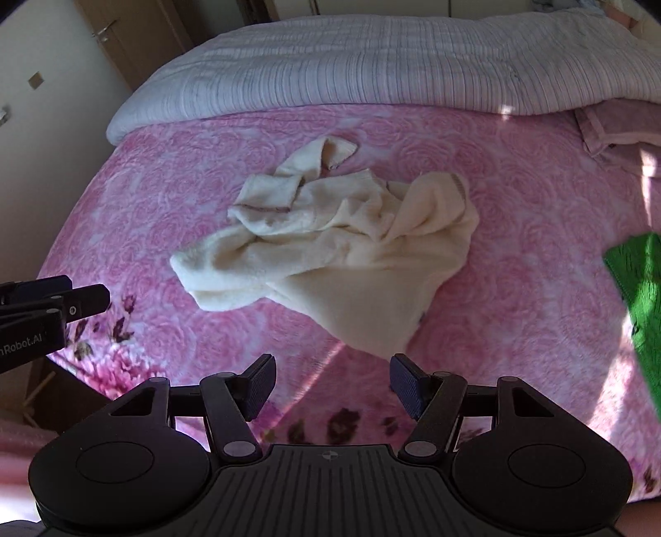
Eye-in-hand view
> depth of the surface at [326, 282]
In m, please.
0.490
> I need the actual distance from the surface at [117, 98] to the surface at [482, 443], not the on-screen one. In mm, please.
2357
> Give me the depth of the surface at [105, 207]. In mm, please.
738
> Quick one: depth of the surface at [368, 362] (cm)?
43.2
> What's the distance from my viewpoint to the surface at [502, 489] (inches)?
1.6
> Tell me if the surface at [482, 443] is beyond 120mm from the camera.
Nope
